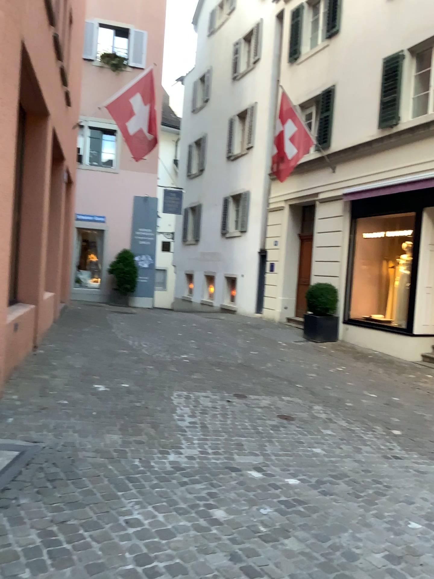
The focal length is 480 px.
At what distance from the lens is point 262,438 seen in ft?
13.9

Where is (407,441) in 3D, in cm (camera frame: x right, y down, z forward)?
(192, 159, 485)

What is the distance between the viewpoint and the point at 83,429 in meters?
3.76

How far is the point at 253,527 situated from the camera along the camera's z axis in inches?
103

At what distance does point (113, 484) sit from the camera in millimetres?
2857

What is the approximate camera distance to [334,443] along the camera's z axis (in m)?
4.40

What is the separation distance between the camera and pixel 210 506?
9.07 ft

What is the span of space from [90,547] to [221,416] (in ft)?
8.77

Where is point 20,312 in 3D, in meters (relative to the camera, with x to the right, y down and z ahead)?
(-1.76, 0.26, 4.34)

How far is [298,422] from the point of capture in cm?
489

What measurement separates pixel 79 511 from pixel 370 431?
11.1ft

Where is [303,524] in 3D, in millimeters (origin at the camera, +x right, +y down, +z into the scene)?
(493, 1370, 2736)

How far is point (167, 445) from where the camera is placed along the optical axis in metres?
3.70

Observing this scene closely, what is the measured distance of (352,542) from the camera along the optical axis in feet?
8.61
